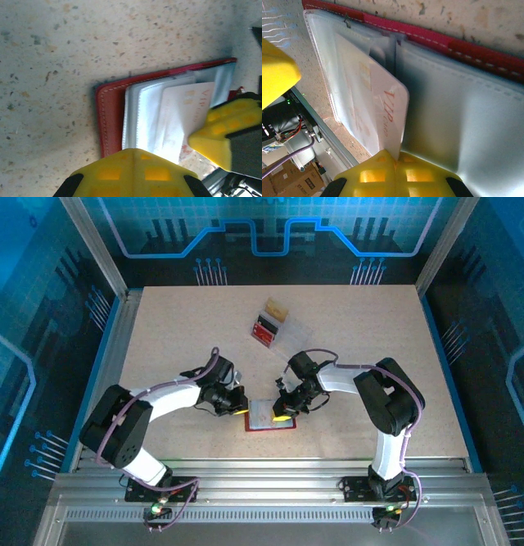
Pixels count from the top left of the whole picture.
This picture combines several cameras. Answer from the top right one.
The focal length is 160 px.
[INFO] the pale credit card at pixel (385, 109) camera distance: 6.9 cm
[INFO] range to the spot at pixel (372, 106): 8.0 cm
[INFO] distant one of the spot at pixel (334, 82), the spot at pixel (376, 9): the spot at pixel (334, 82)
[INFO] depth gap the spot at pixel (346, 55) vs the spot at pixel (489, 89): 3.5 cm
